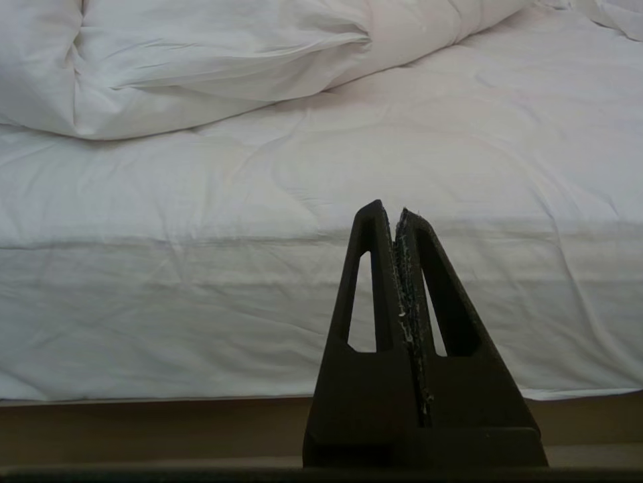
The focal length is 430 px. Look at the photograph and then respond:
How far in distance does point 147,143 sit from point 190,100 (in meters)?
0.066

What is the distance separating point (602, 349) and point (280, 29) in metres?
0.486

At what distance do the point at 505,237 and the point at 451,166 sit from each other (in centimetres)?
9.3

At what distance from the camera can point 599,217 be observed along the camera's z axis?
14.88 inches

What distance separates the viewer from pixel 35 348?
494 mm

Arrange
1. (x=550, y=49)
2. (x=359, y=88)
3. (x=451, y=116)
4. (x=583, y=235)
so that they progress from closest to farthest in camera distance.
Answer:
(x=583, y=235) → (x=451, y=116) → (x=359, y=88) → (x=550, y=49)

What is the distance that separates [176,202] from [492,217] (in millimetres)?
301

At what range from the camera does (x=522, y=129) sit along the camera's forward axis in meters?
0.481

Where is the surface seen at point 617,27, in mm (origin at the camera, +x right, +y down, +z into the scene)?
(594, -432, 811)

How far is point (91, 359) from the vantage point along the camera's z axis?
1.637ft

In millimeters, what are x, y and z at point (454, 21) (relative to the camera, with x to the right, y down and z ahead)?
(231, -382, 731)

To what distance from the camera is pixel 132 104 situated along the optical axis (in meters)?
0.459

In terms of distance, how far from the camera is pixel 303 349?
47.1 centimetres

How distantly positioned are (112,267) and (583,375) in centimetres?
51.4

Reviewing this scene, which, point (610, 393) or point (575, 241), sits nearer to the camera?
point (575, 241)

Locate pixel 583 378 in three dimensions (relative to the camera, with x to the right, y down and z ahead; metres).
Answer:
(0.297, 0.156, 0.463)

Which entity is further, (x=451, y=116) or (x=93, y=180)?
(x=451, y=116)

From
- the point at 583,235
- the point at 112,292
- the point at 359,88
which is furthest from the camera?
the point at 359,88

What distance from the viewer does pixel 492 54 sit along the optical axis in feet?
2.412

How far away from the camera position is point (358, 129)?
515mm

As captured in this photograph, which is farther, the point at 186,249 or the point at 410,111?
the point at 410,111

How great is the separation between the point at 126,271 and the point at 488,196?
355 mm

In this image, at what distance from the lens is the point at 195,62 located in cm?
45.1
